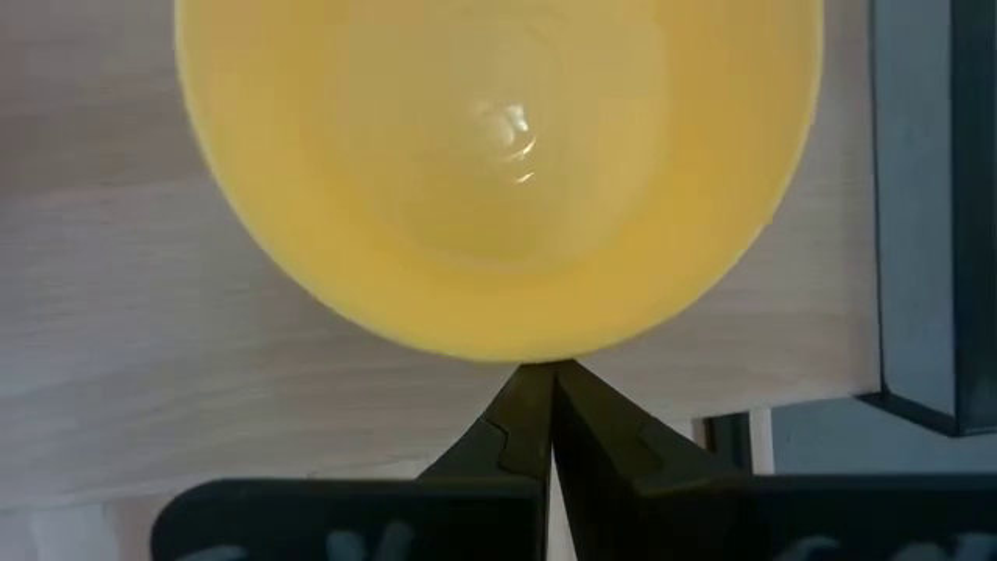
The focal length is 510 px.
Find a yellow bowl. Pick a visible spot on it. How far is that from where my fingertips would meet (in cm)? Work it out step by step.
Where the fingertips would meet: pixel (548, 368), depth: about 10.9 cm
Yellow bowl: pixel (503, 164), depth: about 14.3 cm
Ahead = object depth - fingertip depth = 14.3 - 10.9 = 3.4 cm
Right of the fingertips: about -0.9 cm
Down from the fingertips: about -5.2 cm
Straight-line distance = sqrt(ahead^2 + right^2 + down^2) = sqrt(3.4^2 + (-0.9)^2 + (-5.2)^2) = 6.3 cm
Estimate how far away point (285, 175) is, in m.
0.111
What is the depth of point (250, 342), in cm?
15.0
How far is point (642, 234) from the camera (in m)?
0.129
